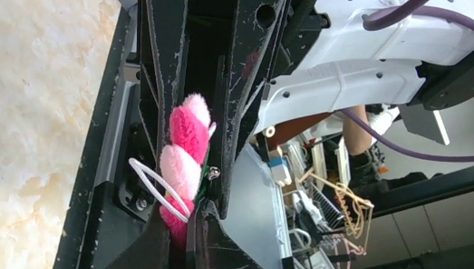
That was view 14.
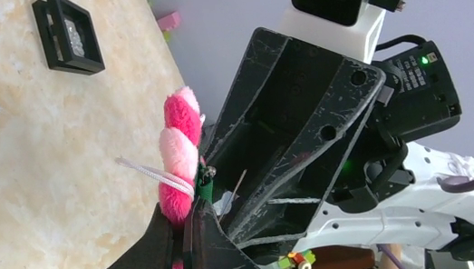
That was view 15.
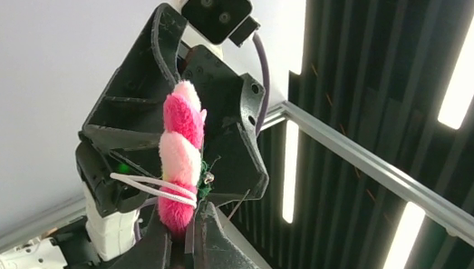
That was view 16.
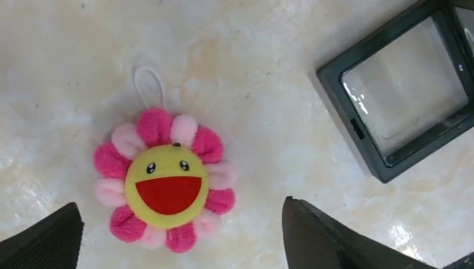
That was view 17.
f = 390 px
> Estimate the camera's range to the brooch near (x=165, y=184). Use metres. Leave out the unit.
0.18
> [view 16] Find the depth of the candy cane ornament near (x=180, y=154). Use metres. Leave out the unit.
0.12
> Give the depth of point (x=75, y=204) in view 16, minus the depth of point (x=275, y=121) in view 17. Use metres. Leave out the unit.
0.59
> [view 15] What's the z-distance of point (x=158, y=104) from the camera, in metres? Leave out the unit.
0.58
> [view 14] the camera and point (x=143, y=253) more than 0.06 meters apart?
yes
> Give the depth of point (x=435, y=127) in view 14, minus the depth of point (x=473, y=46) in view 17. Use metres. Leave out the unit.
0.81
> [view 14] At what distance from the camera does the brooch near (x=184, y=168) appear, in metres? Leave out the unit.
0.12
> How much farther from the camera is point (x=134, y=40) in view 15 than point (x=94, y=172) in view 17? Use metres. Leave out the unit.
0.37
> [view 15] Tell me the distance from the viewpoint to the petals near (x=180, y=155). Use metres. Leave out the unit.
0.12
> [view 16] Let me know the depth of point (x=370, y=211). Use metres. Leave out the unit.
2.88
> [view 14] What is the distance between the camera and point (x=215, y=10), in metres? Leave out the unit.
0.18
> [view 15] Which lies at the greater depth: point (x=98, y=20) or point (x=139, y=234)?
point (x=98, y=20)
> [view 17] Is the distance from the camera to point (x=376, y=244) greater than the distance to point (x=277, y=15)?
no
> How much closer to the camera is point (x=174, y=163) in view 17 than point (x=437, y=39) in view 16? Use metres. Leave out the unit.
1.93
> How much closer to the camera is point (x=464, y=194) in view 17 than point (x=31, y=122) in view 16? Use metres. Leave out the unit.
0.43
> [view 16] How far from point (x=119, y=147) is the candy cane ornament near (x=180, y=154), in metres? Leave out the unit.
0.12
